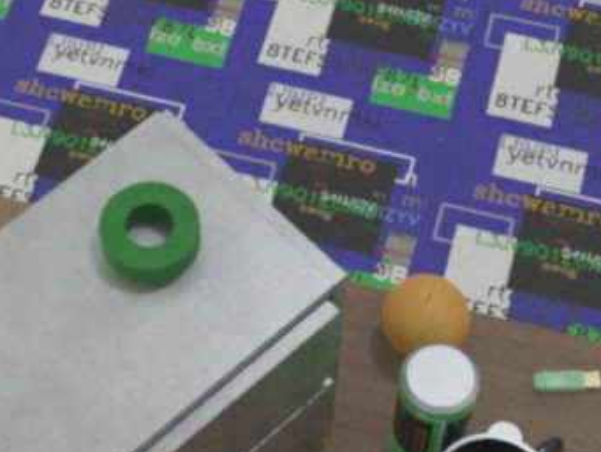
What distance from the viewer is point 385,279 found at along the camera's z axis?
2.130 meters

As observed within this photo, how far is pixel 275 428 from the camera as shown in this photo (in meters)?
1.164

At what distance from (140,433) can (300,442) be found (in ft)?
0.703

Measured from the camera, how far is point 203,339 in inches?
41.92

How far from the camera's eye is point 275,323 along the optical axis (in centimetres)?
107.2

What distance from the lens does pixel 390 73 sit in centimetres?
228.8

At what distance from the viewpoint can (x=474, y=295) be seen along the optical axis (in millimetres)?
2121

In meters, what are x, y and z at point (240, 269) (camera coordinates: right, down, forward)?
(-0.038, 0.028, 1.091)

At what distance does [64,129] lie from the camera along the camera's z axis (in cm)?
223.3

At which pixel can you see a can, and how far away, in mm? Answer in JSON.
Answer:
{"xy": [430, 408], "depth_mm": 1143}

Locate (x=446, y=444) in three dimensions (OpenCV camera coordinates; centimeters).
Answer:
(10.1, 15.0, 118.9)

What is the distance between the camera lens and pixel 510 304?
2116mm

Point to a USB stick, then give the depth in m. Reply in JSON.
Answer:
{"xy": [566, 382], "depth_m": 1.292}
